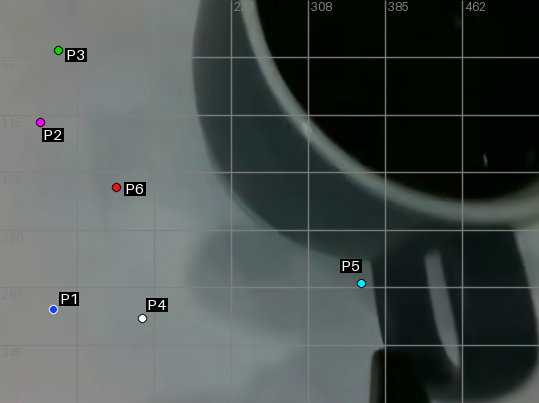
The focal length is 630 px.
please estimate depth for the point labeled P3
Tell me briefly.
Around 20.1 cm.
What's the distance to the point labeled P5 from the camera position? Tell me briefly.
Roughly 20.6 cm.
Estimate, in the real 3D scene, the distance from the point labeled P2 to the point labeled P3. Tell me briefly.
roughly 2.3 cm
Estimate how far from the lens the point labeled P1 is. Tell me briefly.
The depth is 19.4 cm.
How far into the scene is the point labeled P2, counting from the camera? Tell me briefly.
The depth is 19.8 cm.
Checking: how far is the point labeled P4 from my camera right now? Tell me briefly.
The depth is 19.7 cm.
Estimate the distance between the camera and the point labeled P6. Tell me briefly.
19.9 cm.
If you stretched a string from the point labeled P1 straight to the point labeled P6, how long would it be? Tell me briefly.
Close to 4.2 cm.
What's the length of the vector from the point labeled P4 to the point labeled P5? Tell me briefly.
approx 7.0 cm
